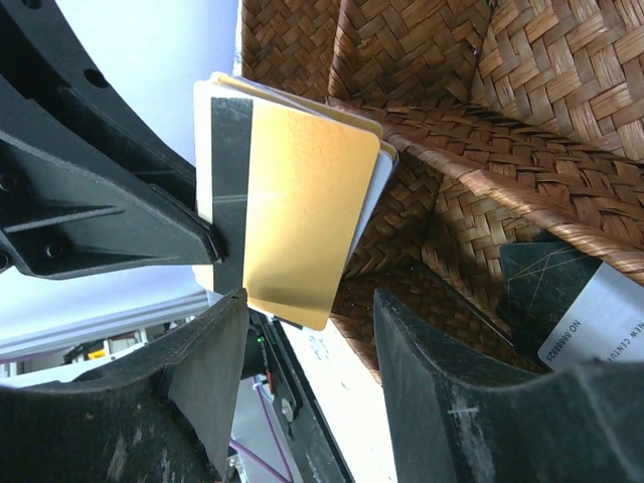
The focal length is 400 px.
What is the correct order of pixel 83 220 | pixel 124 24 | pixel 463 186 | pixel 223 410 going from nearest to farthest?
1. pixel 223 410
2. pixel 83 220
3. pixel 463 186
4. pixel 124 24

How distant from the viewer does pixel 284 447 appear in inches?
22.11

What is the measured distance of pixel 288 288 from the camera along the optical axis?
0.142 m

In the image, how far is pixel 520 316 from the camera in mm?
182

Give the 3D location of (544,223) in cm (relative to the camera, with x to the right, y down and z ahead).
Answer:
(5.0, -0.5, 8.9)

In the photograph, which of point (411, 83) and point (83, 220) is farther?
point (411, 83)

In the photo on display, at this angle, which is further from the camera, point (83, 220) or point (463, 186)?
point (463, 186)

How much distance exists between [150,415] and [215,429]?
0.042m

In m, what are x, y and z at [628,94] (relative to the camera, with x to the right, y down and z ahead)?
(0.105, -0.052, 0.135)

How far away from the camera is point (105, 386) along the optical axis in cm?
6.0

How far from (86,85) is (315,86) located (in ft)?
0.511

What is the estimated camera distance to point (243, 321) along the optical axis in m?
0.137

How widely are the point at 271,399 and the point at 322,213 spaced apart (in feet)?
1.687

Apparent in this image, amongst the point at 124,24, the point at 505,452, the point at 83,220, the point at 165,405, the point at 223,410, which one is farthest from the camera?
the point at 124,24

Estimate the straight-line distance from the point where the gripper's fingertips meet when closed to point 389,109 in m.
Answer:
0.085

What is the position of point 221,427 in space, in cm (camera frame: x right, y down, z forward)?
(-2.9, 5.1, 10.8)

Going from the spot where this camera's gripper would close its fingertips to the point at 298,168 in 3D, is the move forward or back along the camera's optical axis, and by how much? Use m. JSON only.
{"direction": "back", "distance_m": 0.035}

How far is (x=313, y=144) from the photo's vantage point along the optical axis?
0.110 m

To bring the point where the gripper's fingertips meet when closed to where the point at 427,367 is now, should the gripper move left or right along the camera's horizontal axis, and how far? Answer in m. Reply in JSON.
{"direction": "right", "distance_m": 0.025}

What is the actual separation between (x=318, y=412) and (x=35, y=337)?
556 mm

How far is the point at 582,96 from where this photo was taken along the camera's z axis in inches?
5.82

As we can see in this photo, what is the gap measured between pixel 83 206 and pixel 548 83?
0.186 metres

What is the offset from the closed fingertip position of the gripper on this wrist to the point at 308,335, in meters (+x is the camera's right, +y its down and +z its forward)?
(-0.012, 0.078, 0.273)

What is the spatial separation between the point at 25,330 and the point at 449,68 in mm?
799

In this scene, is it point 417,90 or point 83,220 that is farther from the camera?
point 417,90

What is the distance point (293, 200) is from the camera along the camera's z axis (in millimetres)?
121

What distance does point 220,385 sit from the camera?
107 millimetres
